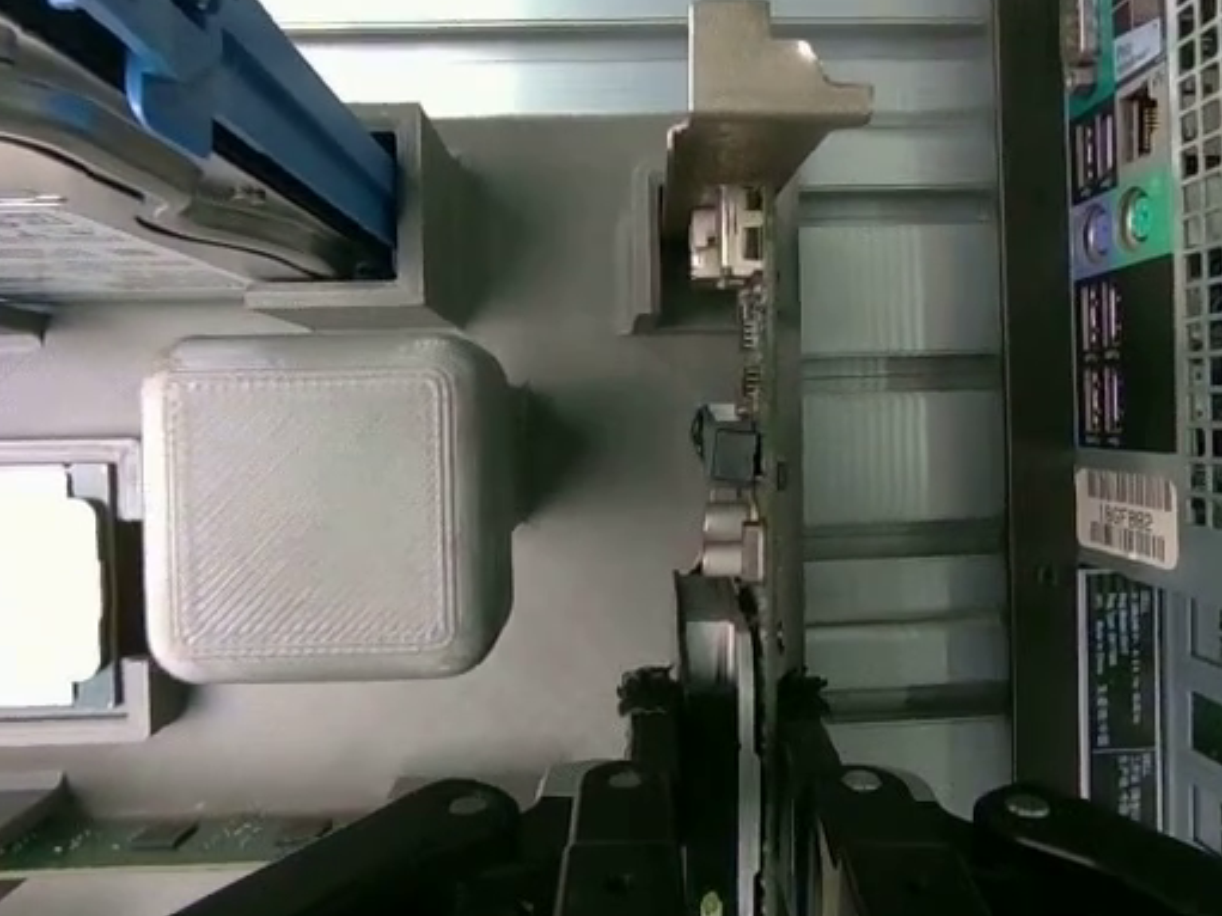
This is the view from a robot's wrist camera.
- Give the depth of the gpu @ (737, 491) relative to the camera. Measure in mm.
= 155
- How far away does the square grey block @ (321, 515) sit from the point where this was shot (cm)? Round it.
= 7
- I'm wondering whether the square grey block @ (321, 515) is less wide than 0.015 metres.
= no
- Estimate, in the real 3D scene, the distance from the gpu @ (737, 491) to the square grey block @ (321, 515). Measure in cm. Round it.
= 9
